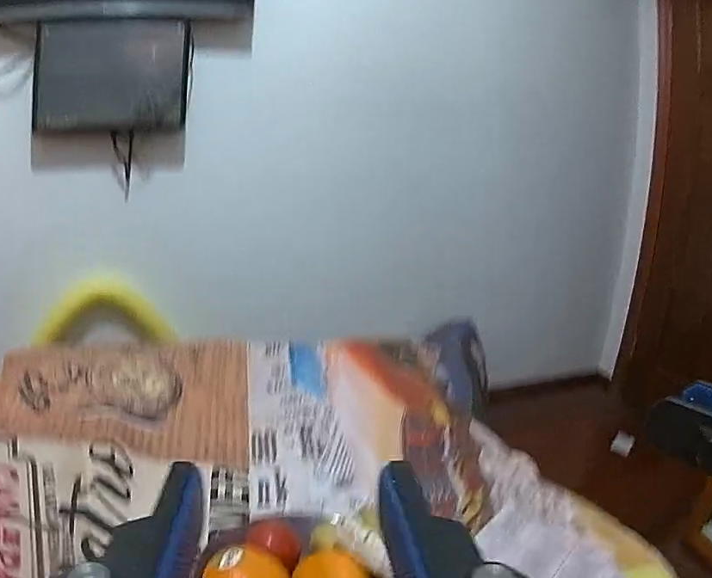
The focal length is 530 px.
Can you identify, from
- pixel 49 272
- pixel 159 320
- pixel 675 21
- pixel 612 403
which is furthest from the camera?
pixel 612 403

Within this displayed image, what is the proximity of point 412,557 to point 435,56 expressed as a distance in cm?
170.0

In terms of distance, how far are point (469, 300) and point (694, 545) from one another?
1134mm

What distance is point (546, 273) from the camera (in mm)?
2011

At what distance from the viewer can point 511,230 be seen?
1877 mm

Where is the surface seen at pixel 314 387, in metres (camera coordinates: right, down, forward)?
(-0.056, 0.135, 0.717)

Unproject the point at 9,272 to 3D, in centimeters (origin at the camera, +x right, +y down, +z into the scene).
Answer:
(-91.7, -6.5, 119.8)

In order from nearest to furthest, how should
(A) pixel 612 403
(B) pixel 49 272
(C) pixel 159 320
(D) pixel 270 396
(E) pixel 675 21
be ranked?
(D) pixel 270 396 → (B) pixel 49 272 → (C) pixel 159 320 → (E) pixel 675 21 → (A) pixel 612 403

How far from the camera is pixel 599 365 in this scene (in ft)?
7.680

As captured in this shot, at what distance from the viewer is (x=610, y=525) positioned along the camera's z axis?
54.7cm

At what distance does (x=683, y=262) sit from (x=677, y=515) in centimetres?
101.8

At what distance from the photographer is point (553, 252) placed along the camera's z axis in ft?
6.551

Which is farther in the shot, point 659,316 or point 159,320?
point 659,316

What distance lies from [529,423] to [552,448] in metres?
0.180

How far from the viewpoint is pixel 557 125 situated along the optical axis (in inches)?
72.62

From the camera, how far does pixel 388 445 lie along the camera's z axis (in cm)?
61.3

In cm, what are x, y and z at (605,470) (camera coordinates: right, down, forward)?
(91.8, 62.2, 168.2)

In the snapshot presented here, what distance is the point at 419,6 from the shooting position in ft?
4.925

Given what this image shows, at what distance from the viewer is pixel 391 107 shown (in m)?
1.552

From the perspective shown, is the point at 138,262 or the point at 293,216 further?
the point at 293,216

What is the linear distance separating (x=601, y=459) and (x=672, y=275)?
2.744 ft

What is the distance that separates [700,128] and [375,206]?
1.429 meters
